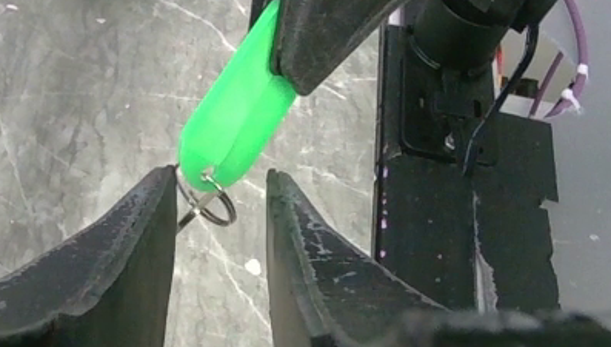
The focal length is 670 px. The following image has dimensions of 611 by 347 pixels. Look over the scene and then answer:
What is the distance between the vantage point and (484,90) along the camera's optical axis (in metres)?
0.501

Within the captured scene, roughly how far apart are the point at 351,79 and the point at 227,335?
21.0 centimetres

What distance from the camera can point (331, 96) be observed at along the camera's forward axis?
0.485m

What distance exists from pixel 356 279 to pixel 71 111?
15.32 inches

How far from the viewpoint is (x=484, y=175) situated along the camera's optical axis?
1.552ft

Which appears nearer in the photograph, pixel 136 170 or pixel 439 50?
pixel 136 170

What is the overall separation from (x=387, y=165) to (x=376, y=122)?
1.47 inches

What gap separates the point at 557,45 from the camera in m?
0.550

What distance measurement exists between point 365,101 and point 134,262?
15.98 inches

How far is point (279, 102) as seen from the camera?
14.0 cm

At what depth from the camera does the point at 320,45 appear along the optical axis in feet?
0.443

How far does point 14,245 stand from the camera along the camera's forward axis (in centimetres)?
38.7

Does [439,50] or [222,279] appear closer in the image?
[222,279]

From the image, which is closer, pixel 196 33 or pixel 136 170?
pixel 136 170

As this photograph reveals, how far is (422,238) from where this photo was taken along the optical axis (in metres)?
0.441

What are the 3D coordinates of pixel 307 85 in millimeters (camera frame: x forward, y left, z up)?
(140, 0, 19)

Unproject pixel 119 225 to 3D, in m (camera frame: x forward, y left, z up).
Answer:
(0.105, 0.030, -0.008)

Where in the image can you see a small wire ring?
(213,202)
